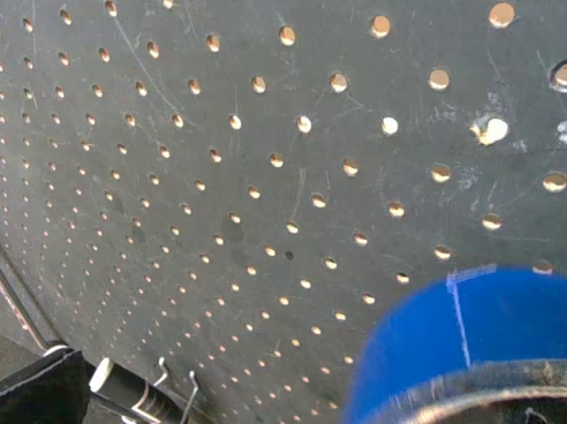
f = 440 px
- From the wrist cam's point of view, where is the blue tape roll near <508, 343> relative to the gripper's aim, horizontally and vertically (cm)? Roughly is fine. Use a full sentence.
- For the TCP to aim directly at the blue tape roll near <508, 343>, the required in-plane correction is 5 cm right and 0 cm up.
